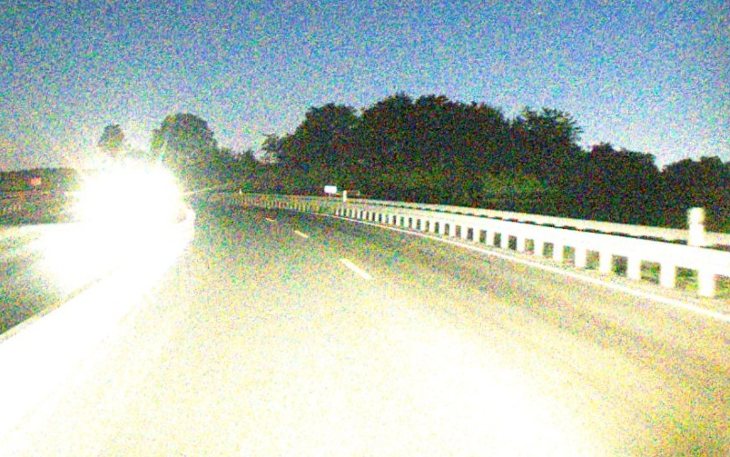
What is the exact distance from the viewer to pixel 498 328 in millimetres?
15770

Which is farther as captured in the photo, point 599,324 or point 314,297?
point 314,297

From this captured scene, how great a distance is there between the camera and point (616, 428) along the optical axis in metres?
9.42

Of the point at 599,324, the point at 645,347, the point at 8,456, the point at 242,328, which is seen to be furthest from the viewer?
the point at 599,324

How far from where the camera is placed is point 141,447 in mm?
8428

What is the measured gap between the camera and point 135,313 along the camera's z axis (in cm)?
1667

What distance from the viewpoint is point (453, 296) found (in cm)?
2010

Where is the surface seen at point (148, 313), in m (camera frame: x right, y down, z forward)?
(-2.49, 0.93, 16.84)

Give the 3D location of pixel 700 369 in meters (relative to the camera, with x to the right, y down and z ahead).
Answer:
(2.82, 1.13, 12.47)

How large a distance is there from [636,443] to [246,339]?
5.95 metres

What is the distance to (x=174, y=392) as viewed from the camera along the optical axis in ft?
34.6

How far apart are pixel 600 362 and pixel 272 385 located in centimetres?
334

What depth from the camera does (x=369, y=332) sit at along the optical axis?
14923 millimetres

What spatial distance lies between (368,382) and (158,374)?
1677mm

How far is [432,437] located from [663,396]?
8.27 ft

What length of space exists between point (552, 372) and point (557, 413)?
2.17 m

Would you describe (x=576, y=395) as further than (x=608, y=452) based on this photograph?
Yes

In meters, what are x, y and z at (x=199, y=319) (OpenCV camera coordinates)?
(-1.83, 0.95, 16.20)

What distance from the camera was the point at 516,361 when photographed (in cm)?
1288

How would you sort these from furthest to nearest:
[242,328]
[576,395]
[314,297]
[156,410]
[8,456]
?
[314,297] > [242,328] > [576,395] > [156,410] > [8,456]

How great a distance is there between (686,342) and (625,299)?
5.30m

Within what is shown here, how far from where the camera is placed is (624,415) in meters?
9.88

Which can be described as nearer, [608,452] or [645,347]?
[608,452]
